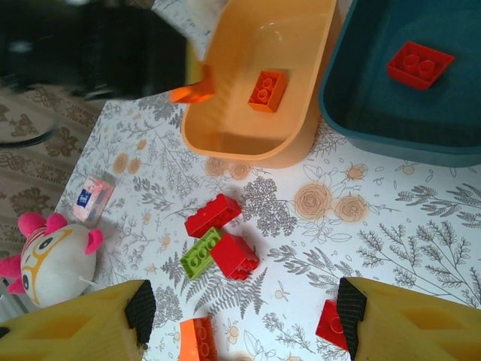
If a gradient fades the image to black at its bottom edge, which of the orange lego near (271, 84) or the red lego near (221, 210) would be dimmed more?
[A] the red lego [B] the orange lego
A
Suppose the robot picks up the orange lego near (271, 84), then the light green lego near (196, 261). Which way does its hand move between the picks, left or right?
[A] left [B] right
A
